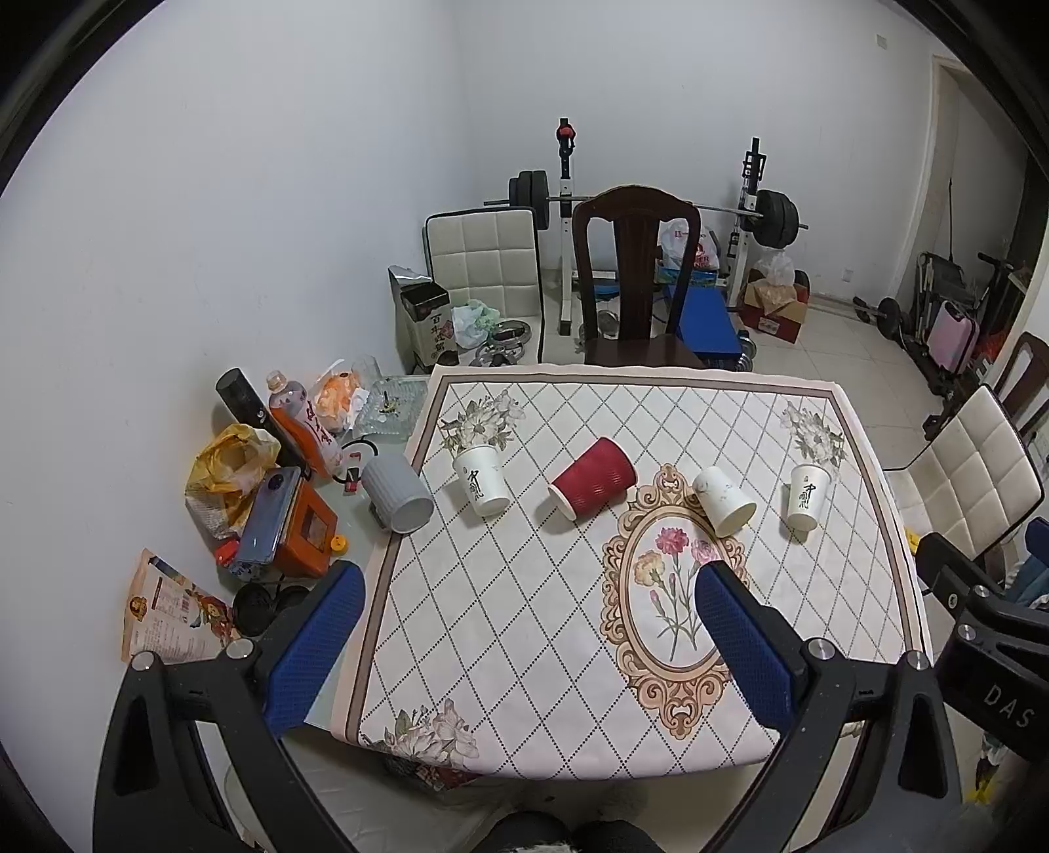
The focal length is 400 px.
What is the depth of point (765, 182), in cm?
164.3
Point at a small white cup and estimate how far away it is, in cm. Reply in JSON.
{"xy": [810, 481], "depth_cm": 49.7}
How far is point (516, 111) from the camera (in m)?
1.573
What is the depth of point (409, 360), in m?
1.256
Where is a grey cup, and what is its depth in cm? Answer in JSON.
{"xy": [402, 502], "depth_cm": 52.8}
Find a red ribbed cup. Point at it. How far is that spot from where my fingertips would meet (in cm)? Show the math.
Where the fingertips would meet: pixel (526, 549), depth ≈ 13.1 cm
Red ribbed cup: pixel (602, 472), depth ≈ 53.6 cm
Ahead = object depth - fingertip depth = 53.6 - 13.1 = 40.5 cm
Right of the fingertips ≈ 10.2 cm
Down from the fingertips ≈ 0.2 cm
Total distance = √(ahead² + right² + down²) = √(40.5² + 10.2² + 0.2²) = 41.8 cm
